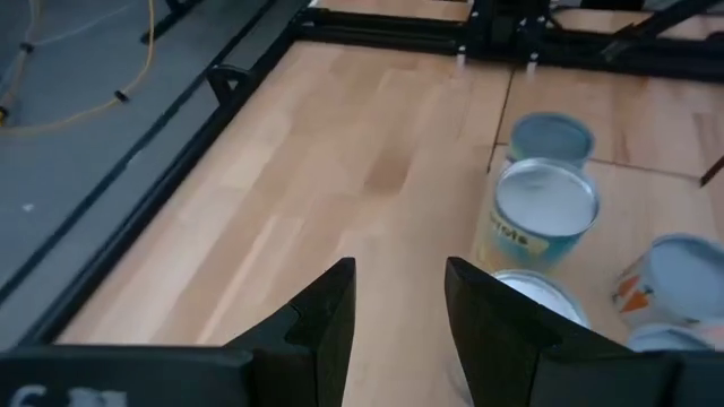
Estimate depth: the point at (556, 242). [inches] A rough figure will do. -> 9in
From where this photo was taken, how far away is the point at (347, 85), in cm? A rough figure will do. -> 59cm
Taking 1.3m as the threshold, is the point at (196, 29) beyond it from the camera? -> yes
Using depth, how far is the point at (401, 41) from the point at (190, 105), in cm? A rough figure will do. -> 199cm
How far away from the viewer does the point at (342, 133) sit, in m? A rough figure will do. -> 0.52m
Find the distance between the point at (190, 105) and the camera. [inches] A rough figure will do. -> 88in
